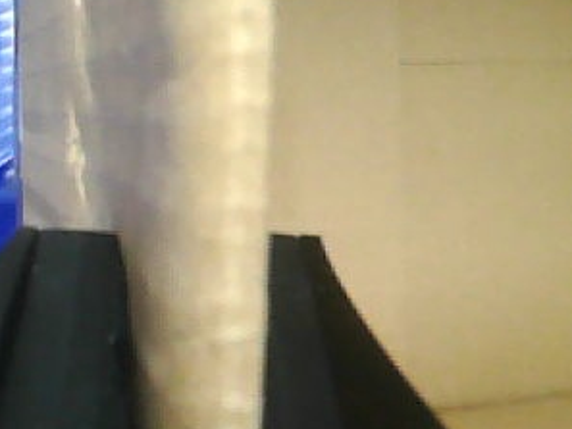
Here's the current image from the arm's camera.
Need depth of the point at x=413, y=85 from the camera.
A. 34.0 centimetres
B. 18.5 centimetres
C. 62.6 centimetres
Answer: A
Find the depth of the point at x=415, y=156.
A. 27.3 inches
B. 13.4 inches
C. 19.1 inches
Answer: B
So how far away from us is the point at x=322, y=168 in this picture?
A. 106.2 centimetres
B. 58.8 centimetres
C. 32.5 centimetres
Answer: C
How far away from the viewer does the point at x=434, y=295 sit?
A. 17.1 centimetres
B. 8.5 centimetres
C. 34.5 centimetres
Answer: C
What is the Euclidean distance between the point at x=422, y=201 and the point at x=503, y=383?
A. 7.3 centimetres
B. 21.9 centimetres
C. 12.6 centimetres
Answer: A
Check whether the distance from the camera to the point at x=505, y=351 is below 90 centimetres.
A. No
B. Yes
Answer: B
